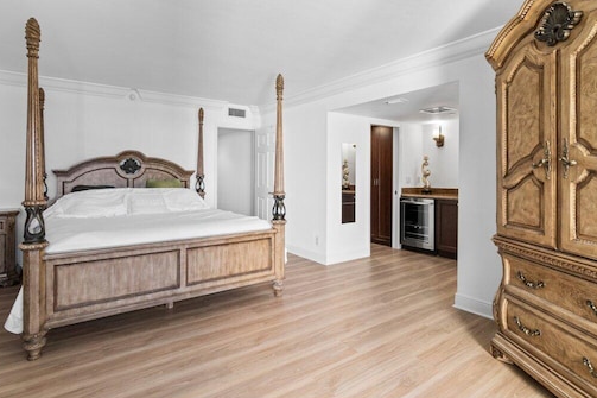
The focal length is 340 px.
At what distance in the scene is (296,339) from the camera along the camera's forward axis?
2.68 meters

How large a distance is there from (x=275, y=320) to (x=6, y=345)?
2033mm

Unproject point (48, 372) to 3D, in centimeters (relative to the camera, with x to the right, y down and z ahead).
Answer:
(-161, 111, 216)

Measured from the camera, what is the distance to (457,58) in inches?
128

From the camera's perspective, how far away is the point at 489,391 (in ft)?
6.85

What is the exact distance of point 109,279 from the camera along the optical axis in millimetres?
2618

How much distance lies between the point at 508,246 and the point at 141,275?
2.71 meters

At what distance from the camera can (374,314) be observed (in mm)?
3172

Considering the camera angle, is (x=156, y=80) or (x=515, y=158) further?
(x=156, y=80)

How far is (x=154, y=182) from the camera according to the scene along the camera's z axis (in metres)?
4.91

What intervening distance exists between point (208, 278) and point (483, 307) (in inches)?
98.6

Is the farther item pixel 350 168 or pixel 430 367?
pixel 350 168

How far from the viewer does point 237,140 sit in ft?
22.8

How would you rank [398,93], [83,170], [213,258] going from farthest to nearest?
[83,170]
[398,93]
[213,258]

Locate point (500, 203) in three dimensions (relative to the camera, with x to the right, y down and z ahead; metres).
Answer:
(1.35, 0.03, 2.35)

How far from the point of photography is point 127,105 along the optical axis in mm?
4894

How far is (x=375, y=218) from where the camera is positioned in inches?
249

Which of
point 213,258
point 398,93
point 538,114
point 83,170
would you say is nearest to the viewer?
point 538,114

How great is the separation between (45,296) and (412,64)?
387cm

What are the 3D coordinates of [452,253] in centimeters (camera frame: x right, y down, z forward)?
(229, 81, 521)

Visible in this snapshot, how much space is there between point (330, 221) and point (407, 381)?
9.51ft

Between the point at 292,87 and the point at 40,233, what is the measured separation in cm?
354
